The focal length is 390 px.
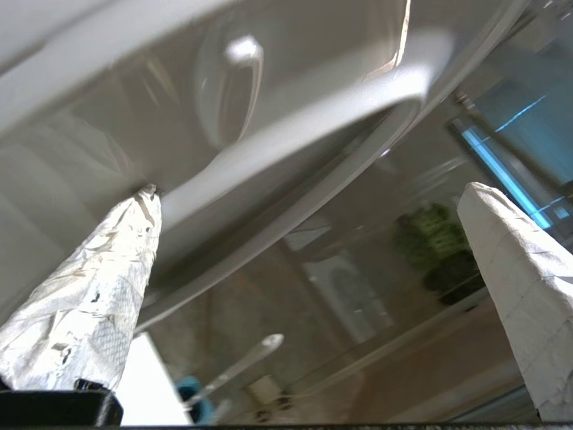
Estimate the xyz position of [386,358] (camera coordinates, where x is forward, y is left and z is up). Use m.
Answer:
(1.515, -0.390, -0.558)

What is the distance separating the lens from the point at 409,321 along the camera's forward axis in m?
1.485

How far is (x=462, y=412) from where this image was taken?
3.483 feet

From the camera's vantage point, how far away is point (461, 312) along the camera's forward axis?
1.407 metres

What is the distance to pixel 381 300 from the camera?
154.2cm

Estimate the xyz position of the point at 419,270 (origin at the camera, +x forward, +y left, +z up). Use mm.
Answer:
(1484, -506, -212)

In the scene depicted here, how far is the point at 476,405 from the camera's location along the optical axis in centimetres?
104.8

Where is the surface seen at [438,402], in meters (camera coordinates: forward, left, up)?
(1.093, -0.428, -0.528)

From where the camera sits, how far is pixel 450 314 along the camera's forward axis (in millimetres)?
1421

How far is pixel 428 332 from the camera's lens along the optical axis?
1449mm

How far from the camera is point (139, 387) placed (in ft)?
1.529

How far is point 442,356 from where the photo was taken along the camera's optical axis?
1.413 m
